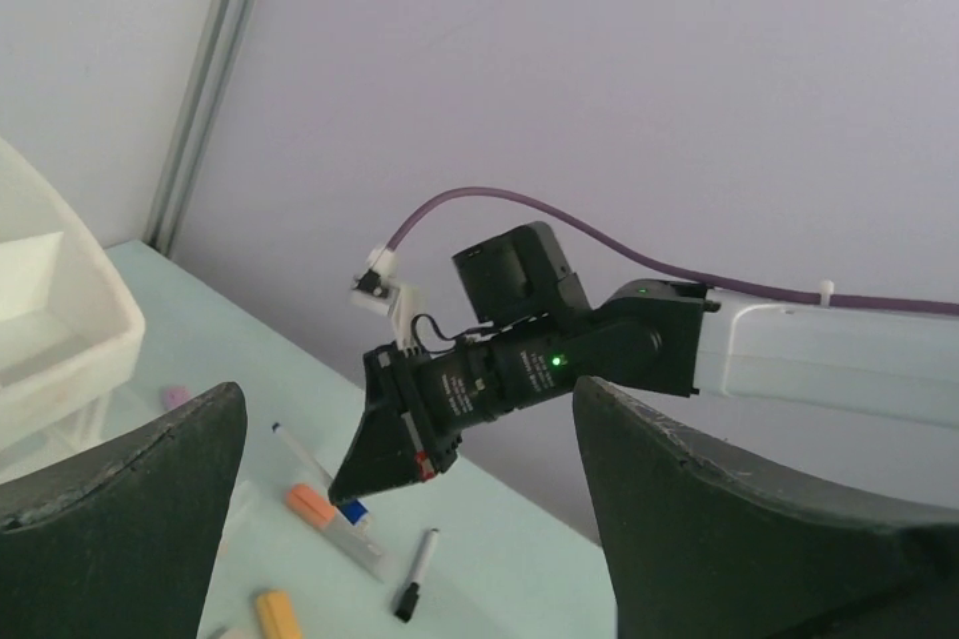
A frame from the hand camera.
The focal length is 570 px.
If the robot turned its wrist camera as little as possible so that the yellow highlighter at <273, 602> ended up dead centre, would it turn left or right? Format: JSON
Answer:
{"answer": "left"}
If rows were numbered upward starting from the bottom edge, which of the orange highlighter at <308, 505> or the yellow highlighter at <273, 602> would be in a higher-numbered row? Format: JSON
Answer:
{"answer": "the orange highlighter"}
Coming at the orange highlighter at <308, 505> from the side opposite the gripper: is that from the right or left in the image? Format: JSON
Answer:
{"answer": "left"}
